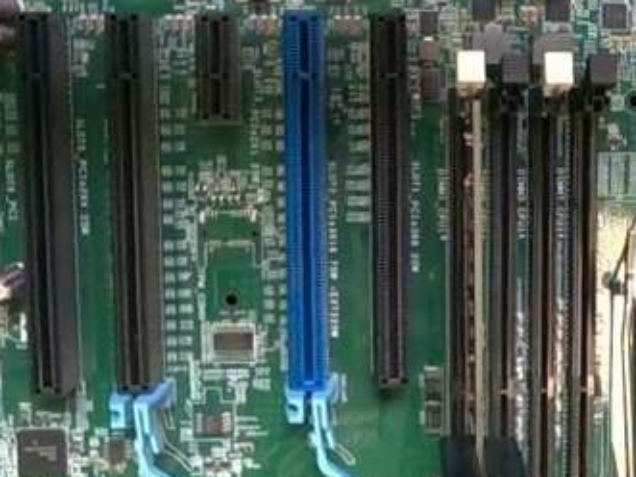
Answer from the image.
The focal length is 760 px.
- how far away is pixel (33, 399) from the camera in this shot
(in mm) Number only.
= 203
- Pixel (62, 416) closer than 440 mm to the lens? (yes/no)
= Yes
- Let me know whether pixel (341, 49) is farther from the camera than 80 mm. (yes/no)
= Yes
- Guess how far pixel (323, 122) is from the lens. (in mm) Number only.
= 187
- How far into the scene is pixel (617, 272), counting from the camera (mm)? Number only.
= 189
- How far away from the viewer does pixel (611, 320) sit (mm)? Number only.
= 191
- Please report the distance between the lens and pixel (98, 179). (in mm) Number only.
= 194
